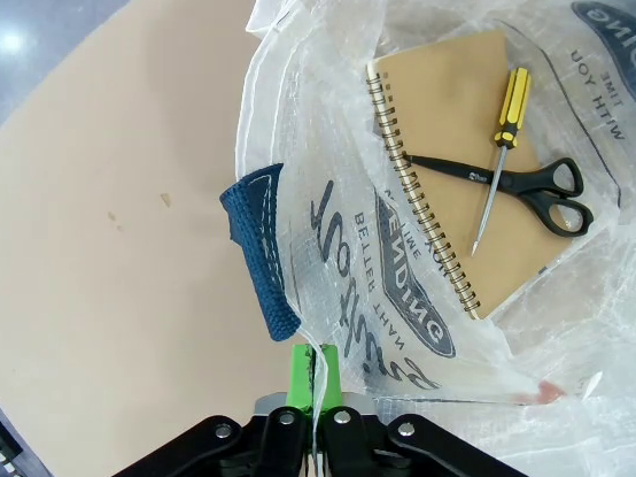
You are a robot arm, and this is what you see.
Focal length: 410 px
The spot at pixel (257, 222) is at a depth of 5.1 inches.
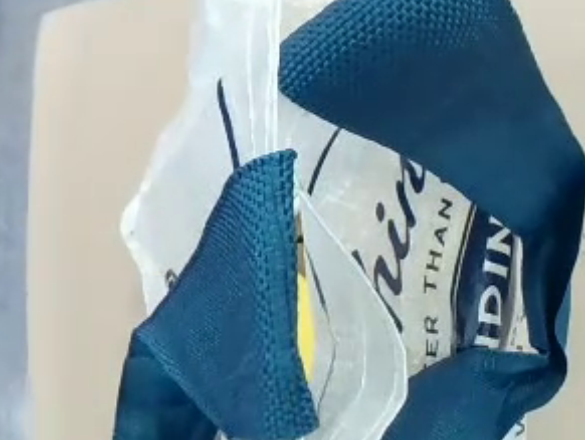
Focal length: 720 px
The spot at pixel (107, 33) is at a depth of 17.6 inches.
